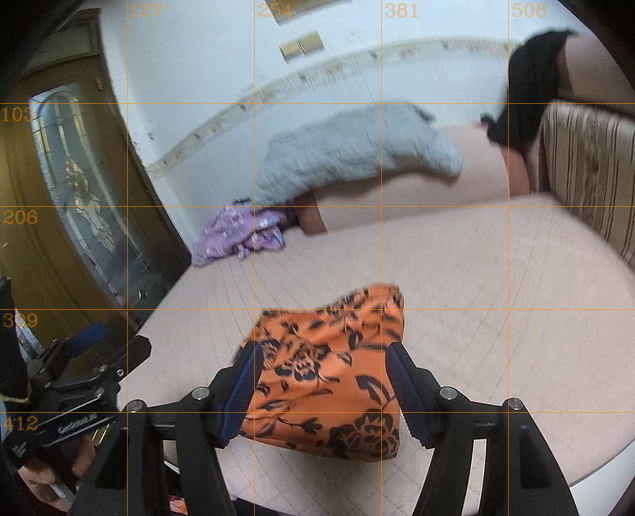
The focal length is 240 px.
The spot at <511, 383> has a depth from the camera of 21.6 cm.
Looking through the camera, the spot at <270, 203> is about 75.6 cm away.
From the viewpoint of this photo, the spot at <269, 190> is 72.9 cm away.
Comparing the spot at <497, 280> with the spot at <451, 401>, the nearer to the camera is the spot at <451, 401>.
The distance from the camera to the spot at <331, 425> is 20.8 cm.
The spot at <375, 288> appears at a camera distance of 38.3 cm.
